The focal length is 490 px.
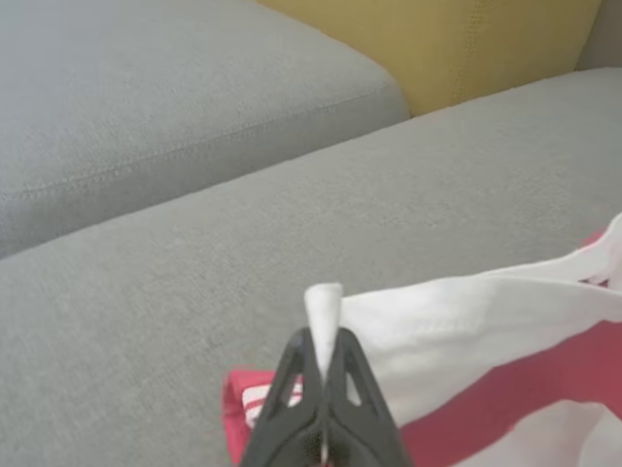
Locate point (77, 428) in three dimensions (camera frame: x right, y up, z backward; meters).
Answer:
(-0.103, -0.086, -0.208)

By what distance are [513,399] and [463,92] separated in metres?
0.565

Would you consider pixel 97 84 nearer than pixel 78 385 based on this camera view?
No

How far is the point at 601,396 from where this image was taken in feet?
0.726

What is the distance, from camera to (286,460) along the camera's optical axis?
0.069m

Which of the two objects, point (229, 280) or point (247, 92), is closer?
point (229, 280)

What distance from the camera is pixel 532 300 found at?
0.426 feet

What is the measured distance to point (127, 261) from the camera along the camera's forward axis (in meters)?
0.304

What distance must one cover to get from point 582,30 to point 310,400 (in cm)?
86.1

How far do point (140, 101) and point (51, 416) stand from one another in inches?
15.46

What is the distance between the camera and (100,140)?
48.8 centimetres

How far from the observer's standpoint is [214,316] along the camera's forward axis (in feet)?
0.859

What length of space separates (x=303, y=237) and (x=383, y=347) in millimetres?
197

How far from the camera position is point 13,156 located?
1.530ft

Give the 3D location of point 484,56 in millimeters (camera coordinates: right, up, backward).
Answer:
(227, 230, -670)

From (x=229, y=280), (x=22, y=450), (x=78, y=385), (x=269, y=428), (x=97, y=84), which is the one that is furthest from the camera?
(x=97, y=84)

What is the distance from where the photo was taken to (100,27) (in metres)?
0.678

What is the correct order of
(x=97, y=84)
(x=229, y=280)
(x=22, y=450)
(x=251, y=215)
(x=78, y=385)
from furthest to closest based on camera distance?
1. (x=97, y=84)
2. (x=251, y=215)
3. (x=229, y=280)
4. (x=78, y=385)
5. (x=22, y=450)

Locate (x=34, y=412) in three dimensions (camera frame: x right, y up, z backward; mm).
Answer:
(-126, -81, -215)

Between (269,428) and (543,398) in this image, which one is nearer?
(269,428)

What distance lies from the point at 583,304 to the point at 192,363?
17.5cm

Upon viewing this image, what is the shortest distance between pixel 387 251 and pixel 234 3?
680 mm

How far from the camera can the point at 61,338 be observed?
0.251 metres
